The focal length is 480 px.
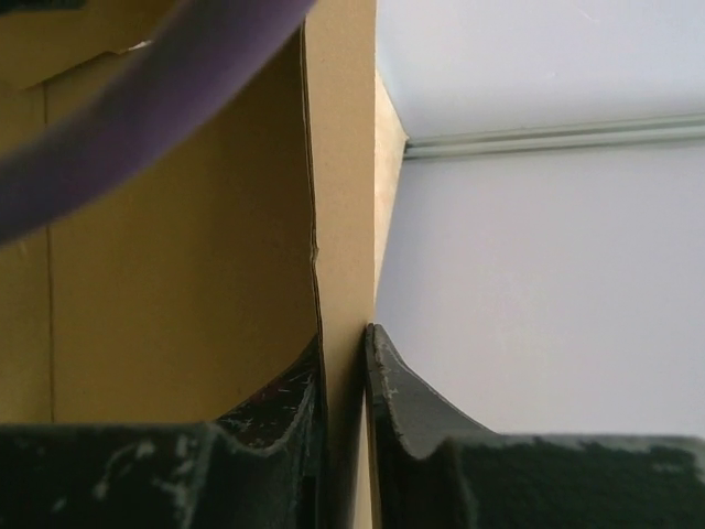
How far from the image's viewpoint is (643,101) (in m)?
0.626

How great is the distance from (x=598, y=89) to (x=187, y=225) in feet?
2.070

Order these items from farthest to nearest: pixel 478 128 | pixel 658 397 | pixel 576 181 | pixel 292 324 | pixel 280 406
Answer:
pixel 478 128 → pixel 576 181 → pixel 658 397 → pixel 292 324 → pixel 280 406

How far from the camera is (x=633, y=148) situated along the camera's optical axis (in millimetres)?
662

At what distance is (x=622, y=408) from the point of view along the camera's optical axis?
0.532m

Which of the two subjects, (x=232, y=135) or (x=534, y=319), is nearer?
(x=232, y=135)

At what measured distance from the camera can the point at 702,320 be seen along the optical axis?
53.9 cm

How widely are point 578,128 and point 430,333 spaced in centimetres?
37.0

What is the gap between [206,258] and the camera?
177 mm

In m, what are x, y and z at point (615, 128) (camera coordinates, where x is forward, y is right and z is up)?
(0.666, 0.374, 0.193)

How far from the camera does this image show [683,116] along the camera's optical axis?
63.4 cm

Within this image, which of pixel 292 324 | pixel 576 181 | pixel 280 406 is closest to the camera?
pixel 280 406

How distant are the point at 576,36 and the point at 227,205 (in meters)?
0.561

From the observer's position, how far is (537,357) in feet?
1.938

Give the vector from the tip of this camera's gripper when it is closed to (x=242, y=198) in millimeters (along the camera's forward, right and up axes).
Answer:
(20, -38, 44)

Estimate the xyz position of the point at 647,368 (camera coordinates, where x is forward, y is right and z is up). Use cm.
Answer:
(54.0, 34.2, -12.1)

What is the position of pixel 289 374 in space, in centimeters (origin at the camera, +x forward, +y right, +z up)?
(10.2, -1.3, -2.3)

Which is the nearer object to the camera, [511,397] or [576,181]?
[511,397]

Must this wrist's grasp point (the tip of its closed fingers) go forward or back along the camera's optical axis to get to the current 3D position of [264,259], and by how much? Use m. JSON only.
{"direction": "forward", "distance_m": 0.019}

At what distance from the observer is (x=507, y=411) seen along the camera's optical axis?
1.894 ft

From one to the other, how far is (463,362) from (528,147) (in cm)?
34.1

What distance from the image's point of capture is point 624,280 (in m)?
0.591

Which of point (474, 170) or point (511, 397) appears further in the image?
point (474, 170)

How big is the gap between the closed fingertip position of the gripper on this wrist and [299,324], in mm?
23

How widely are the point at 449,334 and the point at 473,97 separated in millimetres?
340

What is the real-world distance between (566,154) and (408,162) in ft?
0.811

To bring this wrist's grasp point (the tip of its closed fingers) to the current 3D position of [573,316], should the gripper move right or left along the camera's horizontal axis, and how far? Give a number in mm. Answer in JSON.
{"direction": "right", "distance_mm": 281}
